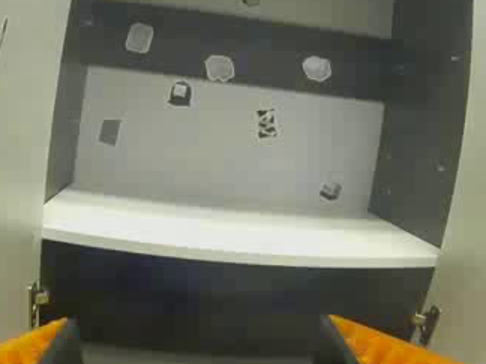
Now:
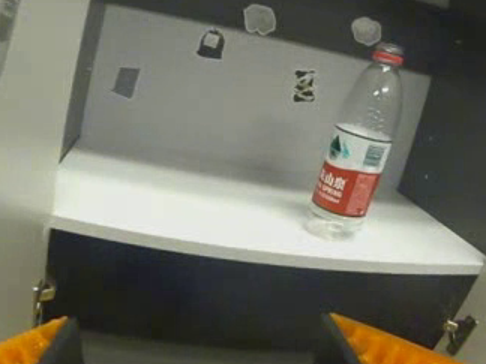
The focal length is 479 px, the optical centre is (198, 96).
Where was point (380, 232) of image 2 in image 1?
[346, 238]
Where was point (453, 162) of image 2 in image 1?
[408, 173]
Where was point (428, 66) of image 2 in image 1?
[378, 94]
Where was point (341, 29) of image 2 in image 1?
[294, 69]
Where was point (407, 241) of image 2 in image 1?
[370, 243]
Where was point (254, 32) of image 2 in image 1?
[216, 79]
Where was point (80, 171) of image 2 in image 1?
[71, 202]
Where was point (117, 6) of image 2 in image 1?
[96, 67]
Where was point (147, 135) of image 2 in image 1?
[132, 175]
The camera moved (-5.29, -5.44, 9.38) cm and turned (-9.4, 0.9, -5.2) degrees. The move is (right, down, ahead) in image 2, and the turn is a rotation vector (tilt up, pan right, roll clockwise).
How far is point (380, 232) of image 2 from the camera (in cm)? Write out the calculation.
Same point in image 1: (346, 238)
Lens distortion: too large to triangulate
Depth by eye ≈ 50.0 cm
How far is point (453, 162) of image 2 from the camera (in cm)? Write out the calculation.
Same point in image 1: (408, 173)
Lens distortion: too large to triangulate
Depth by eye ≈ 57.9 cm
